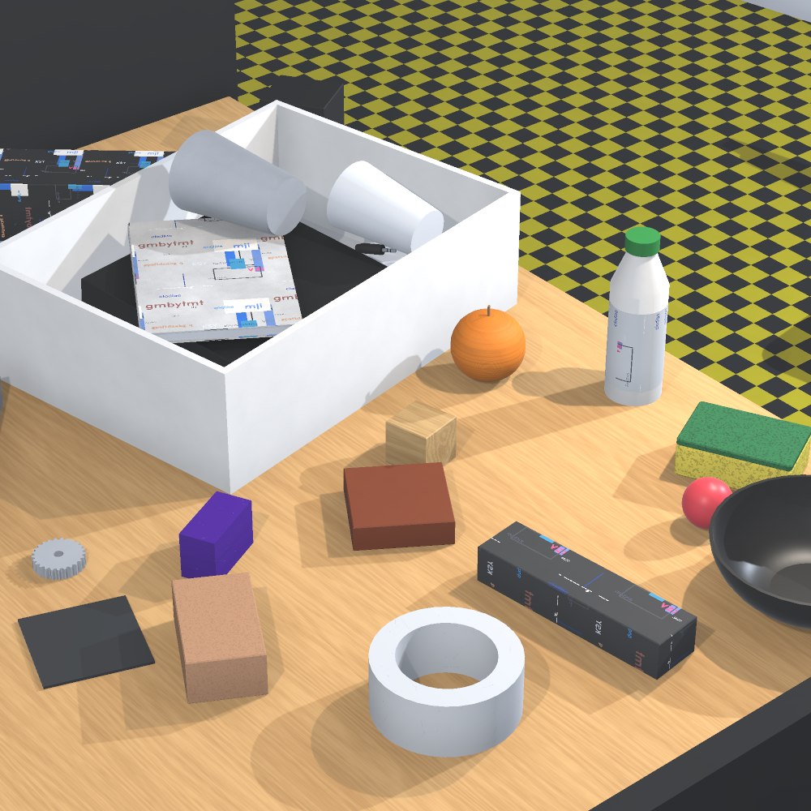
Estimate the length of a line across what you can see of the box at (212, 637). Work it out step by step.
Physical size ≈ 6.2 cm
Edges: (178, 642), (261, 632)
Apparent size = √((261 − 178)² + (642 − 632)²) = 84 px
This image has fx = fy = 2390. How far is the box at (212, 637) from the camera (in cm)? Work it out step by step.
Depth = focal length × physical size / apparent size = 2390 × 6.2 / 84 = 176.4 cm
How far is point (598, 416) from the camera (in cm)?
210.0
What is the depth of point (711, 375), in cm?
385.1
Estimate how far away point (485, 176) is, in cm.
441.6
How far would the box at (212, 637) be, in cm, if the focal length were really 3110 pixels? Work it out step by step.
Depth = focal length × physical size / apparent size = 3110 × 6.2 / 84 = 229.5 cm
